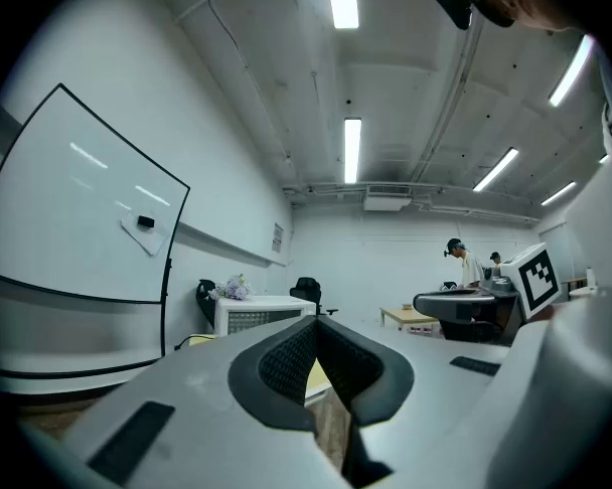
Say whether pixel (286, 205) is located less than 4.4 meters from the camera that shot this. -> yes
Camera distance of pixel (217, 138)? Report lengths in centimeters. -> It's about 133.1 centimeters away.
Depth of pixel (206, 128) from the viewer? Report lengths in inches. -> Pixel (206, 128) sits about 45.7 inches away.
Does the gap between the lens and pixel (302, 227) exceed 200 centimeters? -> yes
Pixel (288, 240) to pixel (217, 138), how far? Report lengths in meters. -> approx 2.516 meters
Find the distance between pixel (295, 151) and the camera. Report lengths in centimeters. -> About 237.9 centimeters from the camera.
